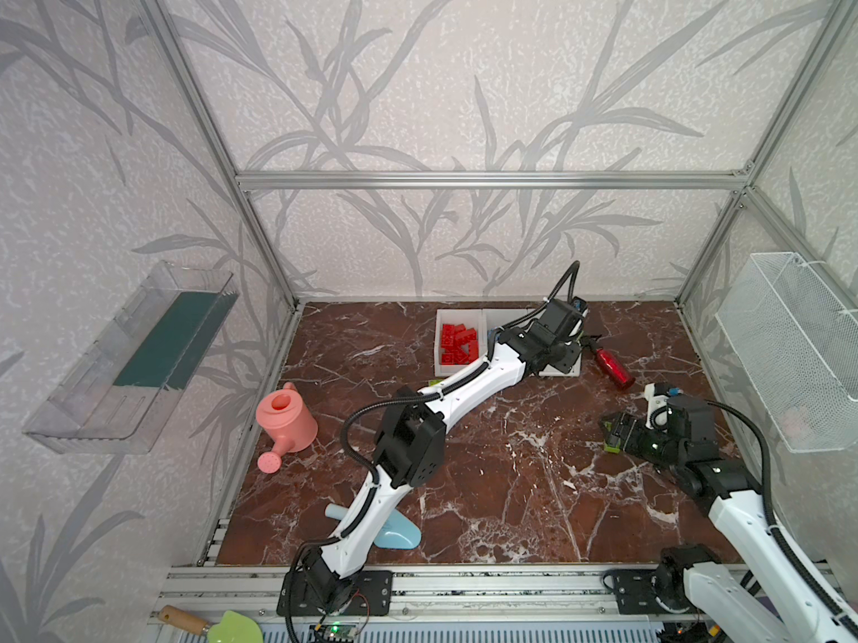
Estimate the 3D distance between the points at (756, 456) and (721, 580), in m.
0.48
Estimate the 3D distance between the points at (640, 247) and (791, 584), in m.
0.87
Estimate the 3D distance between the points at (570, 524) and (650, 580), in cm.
16.3
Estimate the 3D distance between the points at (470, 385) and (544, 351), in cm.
15.5
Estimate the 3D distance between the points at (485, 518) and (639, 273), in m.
0.82
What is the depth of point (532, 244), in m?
1.14
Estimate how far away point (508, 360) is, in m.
0.65
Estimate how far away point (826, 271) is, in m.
0.77
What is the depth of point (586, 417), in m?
0.98
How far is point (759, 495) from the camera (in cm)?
53.9
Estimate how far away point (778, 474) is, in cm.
90.5
